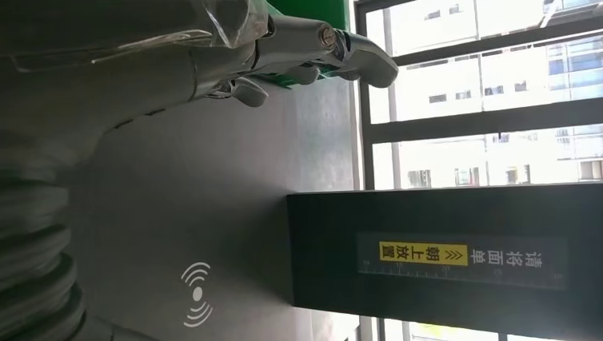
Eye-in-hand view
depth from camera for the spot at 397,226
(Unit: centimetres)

Roughly 35.2 centimetres.

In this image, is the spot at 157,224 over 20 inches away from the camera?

No.

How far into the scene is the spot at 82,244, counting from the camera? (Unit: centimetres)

Roughly 19.3 centimetres.

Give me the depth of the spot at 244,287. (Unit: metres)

Roughly 0.345 metres.

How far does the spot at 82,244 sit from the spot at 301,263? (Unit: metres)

Roughly 0.266 metres.

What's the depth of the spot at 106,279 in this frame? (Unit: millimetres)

Roughly 206 millimetres.

